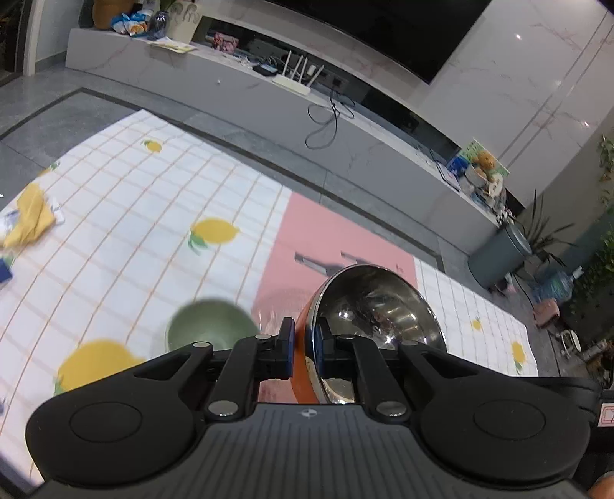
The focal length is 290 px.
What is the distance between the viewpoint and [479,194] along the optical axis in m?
1.471

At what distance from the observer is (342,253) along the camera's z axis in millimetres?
478

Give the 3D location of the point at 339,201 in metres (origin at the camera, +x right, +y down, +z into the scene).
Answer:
(0.147, -0.260, 1.319)

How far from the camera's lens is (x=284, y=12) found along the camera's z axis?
1065 mm

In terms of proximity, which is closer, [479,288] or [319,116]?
[319,116]

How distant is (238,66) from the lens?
1.144 metres

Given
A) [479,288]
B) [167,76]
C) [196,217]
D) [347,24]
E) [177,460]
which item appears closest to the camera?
[177,460]

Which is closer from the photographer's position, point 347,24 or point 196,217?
point 196,217

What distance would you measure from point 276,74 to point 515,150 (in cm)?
145.7

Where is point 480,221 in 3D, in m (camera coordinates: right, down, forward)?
(1.013, -0.210, 1.459)

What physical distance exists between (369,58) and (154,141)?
1.258 meters

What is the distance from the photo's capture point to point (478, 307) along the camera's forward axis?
1.951ft

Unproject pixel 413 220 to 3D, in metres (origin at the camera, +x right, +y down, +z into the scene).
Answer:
(0.601, -0.209, 1.555)

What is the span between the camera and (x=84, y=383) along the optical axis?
19.3 centimetres

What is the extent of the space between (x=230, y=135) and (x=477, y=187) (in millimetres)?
1397

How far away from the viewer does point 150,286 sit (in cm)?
29.1

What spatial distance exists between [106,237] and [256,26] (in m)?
1.467

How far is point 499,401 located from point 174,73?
164.0 centimetres

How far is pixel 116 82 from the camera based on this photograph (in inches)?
45.32

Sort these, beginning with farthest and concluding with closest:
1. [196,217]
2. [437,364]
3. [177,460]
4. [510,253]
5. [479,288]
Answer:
1. [479,288]
2. [510,253]
3. [196,217]
4. [437,364]
5. [177,460]

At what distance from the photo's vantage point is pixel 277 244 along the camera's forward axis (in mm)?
422

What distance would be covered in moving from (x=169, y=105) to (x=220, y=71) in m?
0.328

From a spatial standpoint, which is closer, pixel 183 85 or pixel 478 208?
pixel 183 85
